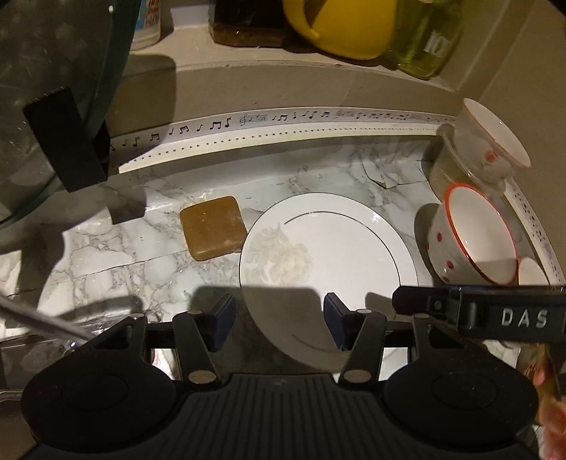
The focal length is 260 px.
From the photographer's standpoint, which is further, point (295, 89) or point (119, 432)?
point (295, 89)

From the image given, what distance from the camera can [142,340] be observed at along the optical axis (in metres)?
0.072

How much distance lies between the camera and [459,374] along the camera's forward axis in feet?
0.169

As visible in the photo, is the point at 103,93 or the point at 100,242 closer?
the point at 103,93

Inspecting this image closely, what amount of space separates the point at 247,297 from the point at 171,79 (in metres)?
0.162

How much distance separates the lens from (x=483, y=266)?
0.784 ft

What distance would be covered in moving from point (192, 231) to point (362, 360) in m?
0.171

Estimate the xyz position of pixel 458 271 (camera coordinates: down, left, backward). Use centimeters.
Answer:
(3.2, -16.1, -19.9)

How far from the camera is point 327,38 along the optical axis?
169 mm

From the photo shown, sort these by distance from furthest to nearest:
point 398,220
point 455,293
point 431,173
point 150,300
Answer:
point 431,173 → point 398,220 → point 150,300 → point 455,293

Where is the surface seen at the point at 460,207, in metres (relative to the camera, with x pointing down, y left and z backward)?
(-0.032, -0.199, -0.243)

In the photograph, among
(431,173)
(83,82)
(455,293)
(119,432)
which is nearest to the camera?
(119,432)

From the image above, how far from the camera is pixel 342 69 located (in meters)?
0.187

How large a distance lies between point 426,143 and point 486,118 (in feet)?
0.331

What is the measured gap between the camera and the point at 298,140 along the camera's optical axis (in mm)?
222

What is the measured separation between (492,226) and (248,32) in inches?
12.32

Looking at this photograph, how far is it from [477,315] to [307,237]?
15.5 cm

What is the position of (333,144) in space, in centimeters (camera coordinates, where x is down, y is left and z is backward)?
(-9.2, -5.3, -25.3)

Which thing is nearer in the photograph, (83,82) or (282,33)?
(83,82)

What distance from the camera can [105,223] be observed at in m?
0.201

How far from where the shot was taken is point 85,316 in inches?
6.38

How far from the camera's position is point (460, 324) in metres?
0.109

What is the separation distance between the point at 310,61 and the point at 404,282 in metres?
0.207
